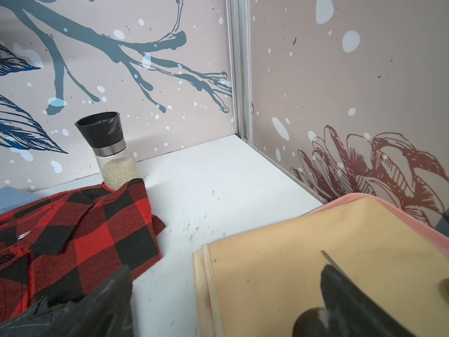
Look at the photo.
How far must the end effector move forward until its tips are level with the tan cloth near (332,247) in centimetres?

Roughly 9.8 cm

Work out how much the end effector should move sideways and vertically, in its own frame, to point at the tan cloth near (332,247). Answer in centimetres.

12.8 cm right, then 9.1 cm down

